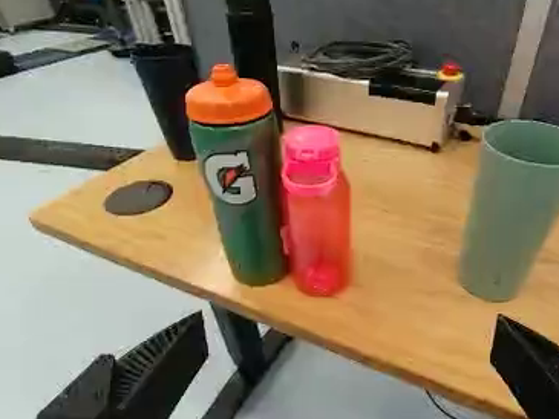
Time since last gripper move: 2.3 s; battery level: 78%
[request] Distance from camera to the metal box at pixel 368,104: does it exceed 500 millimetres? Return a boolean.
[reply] True
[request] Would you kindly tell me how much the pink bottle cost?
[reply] Sorry, I can't tell from the photo.
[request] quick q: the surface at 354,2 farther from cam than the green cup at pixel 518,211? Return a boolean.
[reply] True
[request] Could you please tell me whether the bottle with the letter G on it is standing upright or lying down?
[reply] The bottle with the letter G on it is standing upright.
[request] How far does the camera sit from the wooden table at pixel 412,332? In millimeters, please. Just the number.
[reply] 317
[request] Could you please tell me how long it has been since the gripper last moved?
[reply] 2.3 s
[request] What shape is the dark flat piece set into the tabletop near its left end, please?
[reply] The dark flat piece is round, like a disc.
